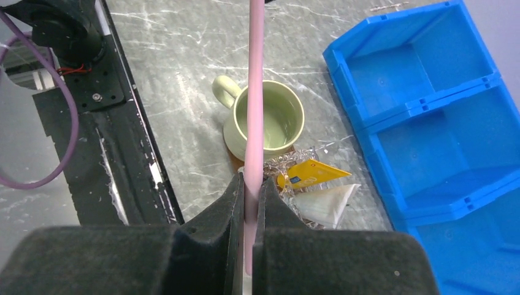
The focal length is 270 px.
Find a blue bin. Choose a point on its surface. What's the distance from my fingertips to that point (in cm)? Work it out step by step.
Where the fingertips would meet: at (254, 179), depth: about 14.9 cm
Blue bin: at (412, 55), depth: about 54.4 cm
Ahead = object depth - fingertip depth = 54.4 - 14.9 = 39.5 cm
Right of the fingertips: about 31.0 cm
Down from the fingertips: about -20.5 cm
Straight-line distance = sqrt(ahead^2 + right^2 + down^2) = sqrt(39.5^2 + 31.0^2 + (-20.5)^2) = 54.2 cm
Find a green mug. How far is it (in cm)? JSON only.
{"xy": [284, 115], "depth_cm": 39.0}
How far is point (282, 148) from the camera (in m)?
0.322
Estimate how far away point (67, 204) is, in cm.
35.8
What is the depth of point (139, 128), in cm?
40.1
